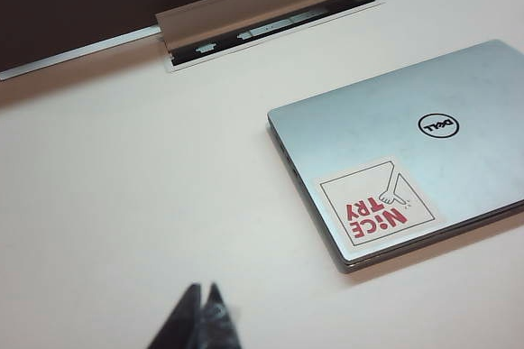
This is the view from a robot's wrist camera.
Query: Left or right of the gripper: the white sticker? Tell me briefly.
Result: Right, as far as I can tell.
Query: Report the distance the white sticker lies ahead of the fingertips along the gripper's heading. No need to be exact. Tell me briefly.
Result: It's 244 millimeters.
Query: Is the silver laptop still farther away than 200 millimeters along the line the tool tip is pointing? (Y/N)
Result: Y
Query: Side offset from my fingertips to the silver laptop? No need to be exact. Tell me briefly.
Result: Roughly 171 millimeters right for the silver laptop.
